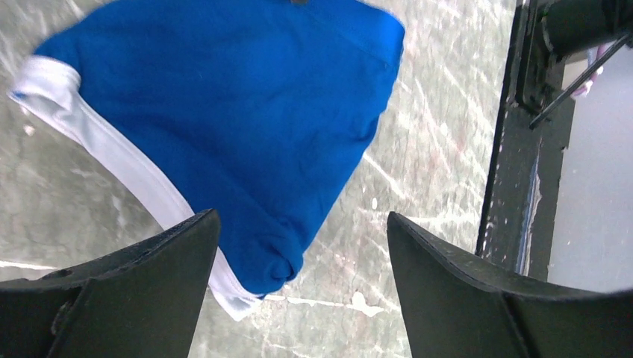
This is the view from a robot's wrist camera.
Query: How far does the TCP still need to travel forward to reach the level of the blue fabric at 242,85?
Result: 95mm
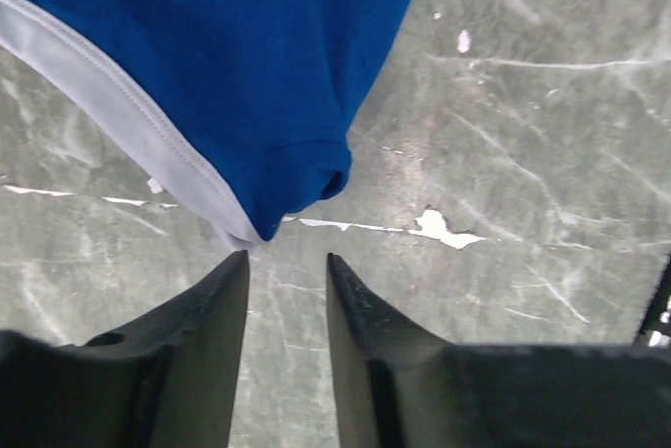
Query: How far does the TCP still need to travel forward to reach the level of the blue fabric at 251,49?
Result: 55mm
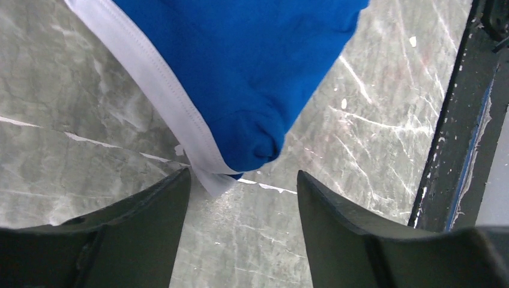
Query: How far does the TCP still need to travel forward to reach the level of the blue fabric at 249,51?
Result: 66mm
